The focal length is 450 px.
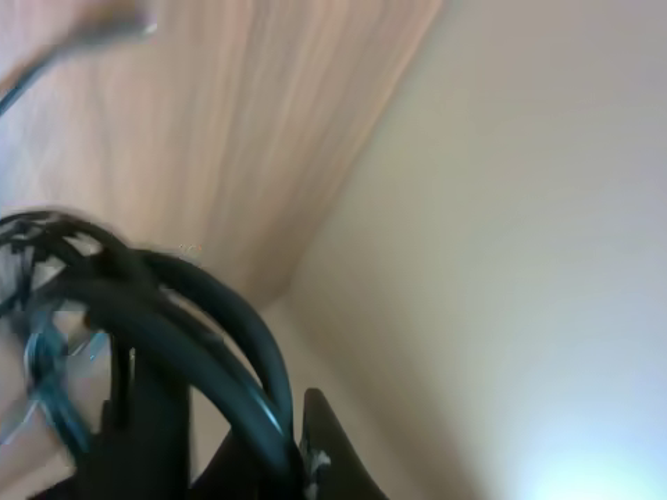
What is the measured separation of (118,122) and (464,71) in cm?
32.9

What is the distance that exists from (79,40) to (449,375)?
0.635 metres

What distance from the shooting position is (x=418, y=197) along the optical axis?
0.555 metres

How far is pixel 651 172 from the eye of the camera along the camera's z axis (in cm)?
38.1

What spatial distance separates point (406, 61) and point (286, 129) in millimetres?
157

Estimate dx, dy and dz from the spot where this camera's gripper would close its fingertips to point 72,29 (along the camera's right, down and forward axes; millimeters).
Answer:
(-104, -130, 91)

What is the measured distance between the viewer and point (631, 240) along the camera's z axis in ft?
1.369

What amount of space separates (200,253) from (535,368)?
0.420 m

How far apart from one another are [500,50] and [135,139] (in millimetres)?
323

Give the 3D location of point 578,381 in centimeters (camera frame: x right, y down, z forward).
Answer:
(27.5, 14.8, 53.2)

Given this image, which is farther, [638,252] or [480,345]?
[480,345]

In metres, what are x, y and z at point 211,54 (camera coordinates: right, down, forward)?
(-0.072, -0.116, 0.261)

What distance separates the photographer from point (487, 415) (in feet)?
2.210

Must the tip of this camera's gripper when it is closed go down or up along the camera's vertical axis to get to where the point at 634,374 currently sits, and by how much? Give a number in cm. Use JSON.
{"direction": "down", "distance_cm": 9.2}

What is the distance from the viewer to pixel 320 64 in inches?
13.99

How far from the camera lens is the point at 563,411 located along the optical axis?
57.1cm

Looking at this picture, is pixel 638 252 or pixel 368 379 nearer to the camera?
pixel 638 252

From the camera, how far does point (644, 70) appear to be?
1.152ft

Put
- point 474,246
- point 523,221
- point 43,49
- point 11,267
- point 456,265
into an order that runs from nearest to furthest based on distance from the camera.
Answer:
point 43,49 → point 11,267 → point 523,221 → point 474,246 → point 456,265

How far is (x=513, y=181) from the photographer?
18.32 inches

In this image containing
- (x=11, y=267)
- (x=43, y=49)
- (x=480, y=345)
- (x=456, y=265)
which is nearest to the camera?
(x=43, y=49)

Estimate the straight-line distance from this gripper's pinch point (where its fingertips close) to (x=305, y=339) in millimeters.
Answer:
861

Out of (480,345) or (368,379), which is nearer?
(480,345)

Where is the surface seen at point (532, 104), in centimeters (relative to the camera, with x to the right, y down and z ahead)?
(17.5, -12.9, 41.6)

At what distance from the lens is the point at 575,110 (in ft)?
1.295

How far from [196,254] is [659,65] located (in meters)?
0.424

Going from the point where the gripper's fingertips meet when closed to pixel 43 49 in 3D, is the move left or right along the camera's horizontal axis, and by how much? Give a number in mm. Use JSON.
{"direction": "left", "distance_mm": 116}
